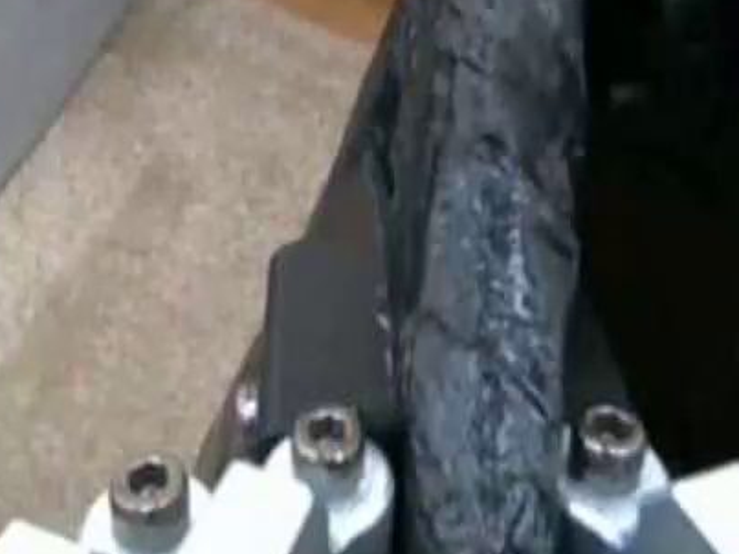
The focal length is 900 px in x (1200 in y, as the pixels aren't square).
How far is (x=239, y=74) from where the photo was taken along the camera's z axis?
2.542 feet

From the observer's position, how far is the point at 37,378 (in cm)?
57.0

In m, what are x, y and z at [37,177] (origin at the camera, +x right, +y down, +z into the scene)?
(-0.252, -0.057, 0.666)

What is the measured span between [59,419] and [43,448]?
0.019m

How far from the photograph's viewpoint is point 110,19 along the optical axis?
752 millimetres

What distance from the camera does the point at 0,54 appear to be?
23.56 inches

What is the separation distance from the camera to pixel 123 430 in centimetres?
56.0

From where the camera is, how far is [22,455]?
0.540 m

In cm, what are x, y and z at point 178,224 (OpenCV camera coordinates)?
(-14.4, -3.0, 66.7)

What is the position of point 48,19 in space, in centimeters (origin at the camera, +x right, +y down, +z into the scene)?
(-23.8, -14.3, 64.6)

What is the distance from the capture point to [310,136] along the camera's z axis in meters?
0.746

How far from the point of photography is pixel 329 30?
2.726 feet

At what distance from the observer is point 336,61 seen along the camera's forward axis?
0.808m
